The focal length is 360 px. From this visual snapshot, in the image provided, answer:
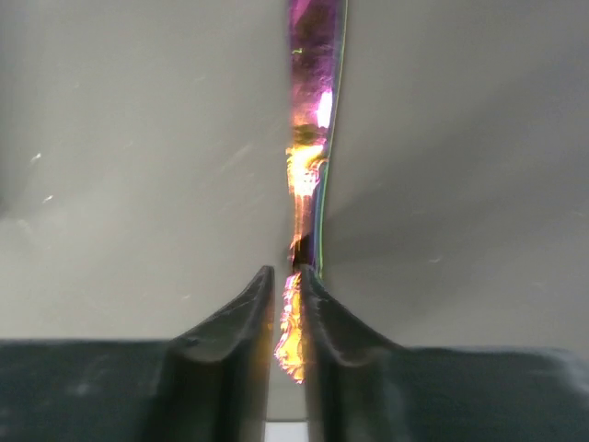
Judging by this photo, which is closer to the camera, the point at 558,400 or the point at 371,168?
the point at 558,400

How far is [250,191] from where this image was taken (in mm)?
148

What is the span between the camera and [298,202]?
144 mm

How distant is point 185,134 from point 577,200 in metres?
0.144

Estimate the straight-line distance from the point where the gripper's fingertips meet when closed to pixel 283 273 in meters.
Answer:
0.008

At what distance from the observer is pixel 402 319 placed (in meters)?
0.150

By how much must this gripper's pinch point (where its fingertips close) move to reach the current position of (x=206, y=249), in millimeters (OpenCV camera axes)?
(-36, -9, 15)

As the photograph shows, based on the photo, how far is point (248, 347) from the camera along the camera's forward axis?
0.071 meters

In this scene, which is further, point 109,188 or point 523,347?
point 109,188

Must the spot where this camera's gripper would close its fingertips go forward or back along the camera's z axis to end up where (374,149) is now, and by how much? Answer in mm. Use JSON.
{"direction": "back", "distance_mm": 20}

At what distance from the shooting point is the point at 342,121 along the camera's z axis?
12.8 centimetres

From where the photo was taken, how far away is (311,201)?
141 millimetres

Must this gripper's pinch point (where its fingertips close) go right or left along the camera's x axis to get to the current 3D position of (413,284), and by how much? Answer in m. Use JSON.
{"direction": "right", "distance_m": 0.051}

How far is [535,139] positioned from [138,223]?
6.41 inches

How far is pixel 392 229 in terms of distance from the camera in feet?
0.453

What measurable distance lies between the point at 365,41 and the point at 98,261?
0.162m

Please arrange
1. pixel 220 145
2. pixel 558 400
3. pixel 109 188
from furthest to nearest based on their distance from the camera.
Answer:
1. pixel 109 188
2. pixel 220 145
3. pixel 558 400

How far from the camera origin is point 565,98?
0.109 meters

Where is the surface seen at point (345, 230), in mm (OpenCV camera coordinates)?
(20, 3, 143)

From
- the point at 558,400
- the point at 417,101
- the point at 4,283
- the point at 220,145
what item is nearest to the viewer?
the point at 558,400

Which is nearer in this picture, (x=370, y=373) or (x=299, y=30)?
(x=370, y=373)

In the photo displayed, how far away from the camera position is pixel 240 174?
14.7 centimetres

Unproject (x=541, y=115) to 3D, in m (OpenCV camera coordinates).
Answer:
(0.078, -0.034, 0.113)

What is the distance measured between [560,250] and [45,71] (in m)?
0.217

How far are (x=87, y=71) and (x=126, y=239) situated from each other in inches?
2.99

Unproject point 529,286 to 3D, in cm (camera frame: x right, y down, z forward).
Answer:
(8.7, 2.3, 13.2)
